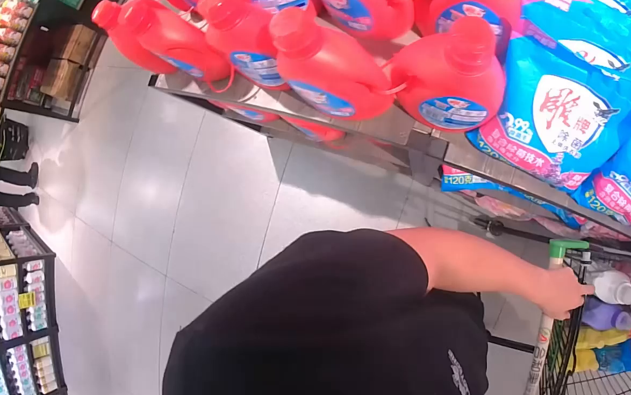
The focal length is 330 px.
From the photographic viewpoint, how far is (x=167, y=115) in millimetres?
1775

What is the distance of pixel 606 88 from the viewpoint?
33.8 cm

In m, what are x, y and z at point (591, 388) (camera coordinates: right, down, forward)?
(0.809, 0.574, 0.604)

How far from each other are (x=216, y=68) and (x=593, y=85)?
2.353ft

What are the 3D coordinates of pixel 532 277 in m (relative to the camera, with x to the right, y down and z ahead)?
(0.317, 0.115, 0.401)

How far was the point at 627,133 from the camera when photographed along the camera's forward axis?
356 millimetres

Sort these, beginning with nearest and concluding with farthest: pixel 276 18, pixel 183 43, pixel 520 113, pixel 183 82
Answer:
1. pixel 276 18
2. pixel 520 113
3. pixel 183 43
4. pixel 183 82

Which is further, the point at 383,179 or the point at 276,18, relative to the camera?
the point at 383,179

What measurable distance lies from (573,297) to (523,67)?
0.403 metres

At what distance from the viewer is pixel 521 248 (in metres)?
1.280

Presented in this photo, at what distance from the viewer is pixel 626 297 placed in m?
0.535

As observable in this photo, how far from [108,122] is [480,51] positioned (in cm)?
219.8

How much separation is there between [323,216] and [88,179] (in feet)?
5.689

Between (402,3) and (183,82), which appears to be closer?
(402,3)

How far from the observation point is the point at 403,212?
1425 mm

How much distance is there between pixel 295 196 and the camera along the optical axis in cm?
161.3

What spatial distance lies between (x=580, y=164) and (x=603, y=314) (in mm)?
566

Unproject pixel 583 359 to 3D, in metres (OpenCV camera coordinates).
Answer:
(0.825, 0.507, 0.687)

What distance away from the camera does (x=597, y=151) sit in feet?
1.345

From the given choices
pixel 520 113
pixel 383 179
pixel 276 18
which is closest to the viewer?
pixel 276 18

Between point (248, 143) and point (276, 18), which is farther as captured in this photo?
point (248, 143)

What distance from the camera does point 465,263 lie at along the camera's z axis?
35.6 cm

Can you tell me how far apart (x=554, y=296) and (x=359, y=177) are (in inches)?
43.86
